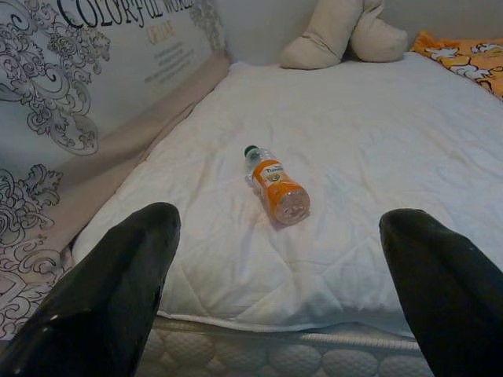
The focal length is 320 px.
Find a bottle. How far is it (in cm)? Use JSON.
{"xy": [285, 198], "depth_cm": 44.1}
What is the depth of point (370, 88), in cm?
95.2
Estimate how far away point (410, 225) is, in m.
0.088
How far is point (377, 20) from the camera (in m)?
1.212
